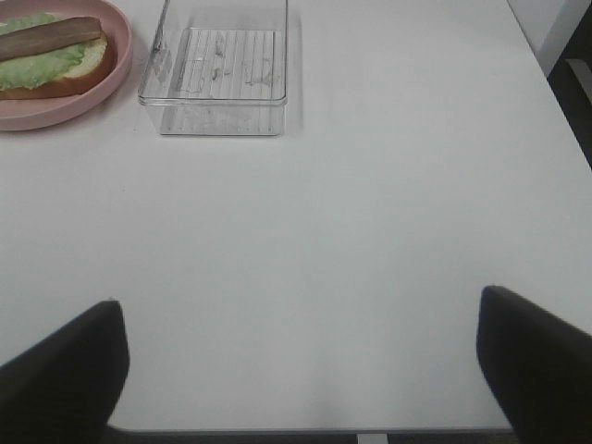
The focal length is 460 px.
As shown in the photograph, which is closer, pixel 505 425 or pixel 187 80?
pixel 505 425

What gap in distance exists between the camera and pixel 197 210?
1.306 ft

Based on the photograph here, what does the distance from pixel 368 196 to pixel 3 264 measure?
0.302 metres

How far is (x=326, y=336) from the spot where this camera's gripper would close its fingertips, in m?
0.227

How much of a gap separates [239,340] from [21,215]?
0.217 metres

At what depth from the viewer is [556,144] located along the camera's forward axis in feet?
1.466

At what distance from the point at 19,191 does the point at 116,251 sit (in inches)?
4.42

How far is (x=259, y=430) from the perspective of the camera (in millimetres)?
303

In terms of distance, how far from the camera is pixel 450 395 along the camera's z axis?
31.5cm

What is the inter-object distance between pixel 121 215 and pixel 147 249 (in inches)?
1.69

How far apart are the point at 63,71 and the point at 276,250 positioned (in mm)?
283

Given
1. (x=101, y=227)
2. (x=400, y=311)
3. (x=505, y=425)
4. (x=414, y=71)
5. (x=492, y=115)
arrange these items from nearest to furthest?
(x=505, y=425) < (x=400, y=311) < (x=101, y=227) < (x=492, y=115) < (x=414, y=71)

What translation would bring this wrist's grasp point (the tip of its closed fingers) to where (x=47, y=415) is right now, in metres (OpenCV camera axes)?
(-0.045, 0.007, -0.036)

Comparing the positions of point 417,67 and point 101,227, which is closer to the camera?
point 101,227

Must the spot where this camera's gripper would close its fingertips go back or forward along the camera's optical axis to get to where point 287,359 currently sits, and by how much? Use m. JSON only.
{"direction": "forward", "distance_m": 0.207}

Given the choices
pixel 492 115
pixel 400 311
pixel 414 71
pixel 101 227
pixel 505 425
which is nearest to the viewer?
pixel 505 425

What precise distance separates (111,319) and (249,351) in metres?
0.233

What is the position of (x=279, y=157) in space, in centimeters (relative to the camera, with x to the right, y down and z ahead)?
(-1.6, -4.5, 43.3)

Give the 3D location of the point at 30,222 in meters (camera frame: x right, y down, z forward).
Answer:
(-0.221, 0.014, 0.388)

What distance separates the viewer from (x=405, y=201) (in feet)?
1.335

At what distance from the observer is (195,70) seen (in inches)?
19.74

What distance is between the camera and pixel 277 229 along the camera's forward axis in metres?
0.388

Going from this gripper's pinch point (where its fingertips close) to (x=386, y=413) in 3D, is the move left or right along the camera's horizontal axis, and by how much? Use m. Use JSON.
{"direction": "right", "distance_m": 0.059}

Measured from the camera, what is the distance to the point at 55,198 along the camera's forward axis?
40.3cm

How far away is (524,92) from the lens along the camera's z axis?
1.604 feet

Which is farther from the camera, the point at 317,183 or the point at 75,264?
the point at 317,183

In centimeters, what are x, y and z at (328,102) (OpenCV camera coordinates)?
(3.3, -10.6, 47.7)
